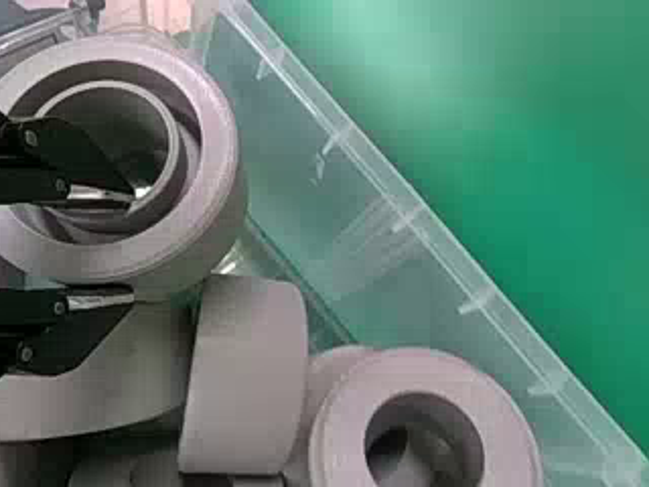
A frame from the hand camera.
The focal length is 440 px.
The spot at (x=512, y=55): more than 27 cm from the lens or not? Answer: yes
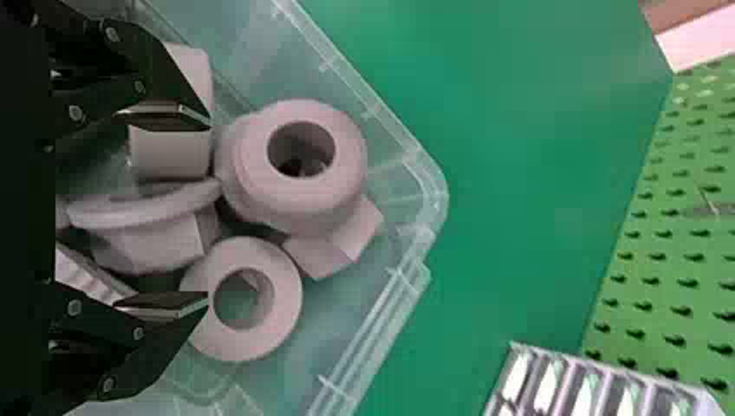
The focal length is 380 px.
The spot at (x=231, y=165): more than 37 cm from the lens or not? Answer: no
